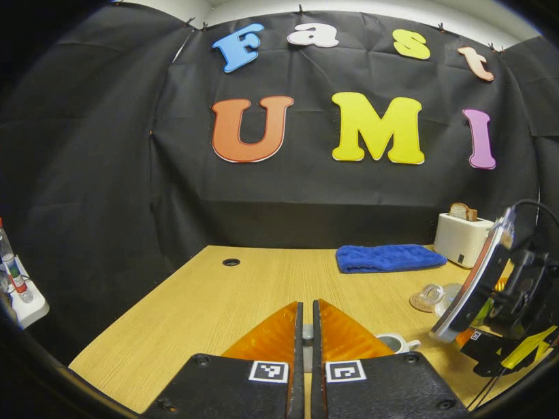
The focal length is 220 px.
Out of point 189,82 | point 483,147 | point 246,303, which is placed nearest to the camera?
point 246,303

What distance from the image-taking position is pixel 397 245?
0.63m

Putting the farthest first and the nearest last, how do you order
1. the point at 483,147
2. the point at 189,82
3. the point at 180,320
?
the point at 189,82, the point at 483,147, the point at 180,320

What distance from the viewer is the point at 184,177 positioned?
2.457ft

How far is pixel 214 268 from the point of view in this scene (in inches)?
22.56

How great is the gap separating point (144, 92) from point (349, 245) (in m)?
1.05

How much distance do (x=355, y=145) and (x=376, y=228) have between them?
1.079 feet

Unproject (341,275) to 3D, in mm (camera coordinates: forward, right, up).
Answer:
(529, 159, -196)

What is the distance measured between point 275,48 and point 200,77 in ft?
1.15

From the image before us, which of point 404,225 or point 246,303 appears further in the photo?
point 404,225

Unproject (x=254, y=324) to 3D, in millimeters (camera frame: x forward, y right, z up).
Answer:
(331, -49, -228)

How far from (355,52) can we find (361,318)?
3.404 ft

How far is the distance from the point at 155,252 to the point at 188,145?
1.557 ft

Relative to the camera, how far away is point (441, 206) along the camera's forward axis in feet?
2.05

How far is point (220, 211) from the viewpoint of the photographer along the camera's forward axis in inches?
29.62

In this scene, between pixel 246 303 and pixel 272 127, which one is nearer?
pixel 246 303

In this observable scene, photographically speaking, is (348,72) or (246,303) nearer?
(246,303)

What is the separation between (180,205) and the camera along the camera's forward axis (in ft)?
2.56

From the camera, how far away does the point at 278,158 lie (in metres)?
0.72

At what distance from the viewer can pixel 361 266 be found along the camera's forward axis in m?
0.53

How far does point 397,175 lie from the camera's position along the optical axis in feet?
2.14

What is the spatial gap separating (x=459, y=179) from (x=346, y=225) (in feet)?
1.61

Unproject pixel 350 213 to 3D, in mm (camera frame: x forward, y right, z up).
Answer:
(683, 230, -16)
